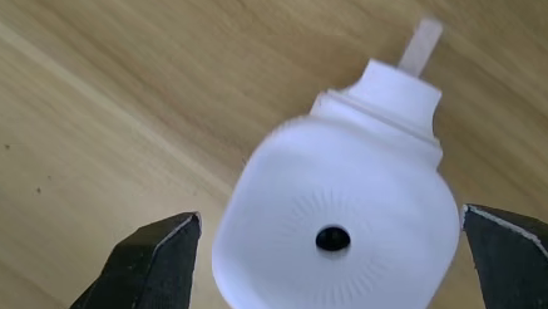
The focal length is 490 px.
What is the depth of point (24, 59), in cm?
14.6
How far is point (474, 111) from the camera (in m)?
0.14
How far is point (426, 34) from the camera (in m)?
0.14
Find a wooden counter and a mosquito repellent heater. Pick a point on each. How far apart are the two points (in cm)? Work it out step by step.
Wooden counter: at (80, 74), depth ≈ 14.6 cm
Mosquito repellent heater: at (331, 239), depth ≈ 10.6 cm
Offset in the image plane ≈ 8.4 cm
Depth offset = 14.6 - 10.6 = 4.0 cm
Straight-line distance = √(offset in the image plane² + depth offset²) = √(8.4² + 4.0²) = 9.3 cm
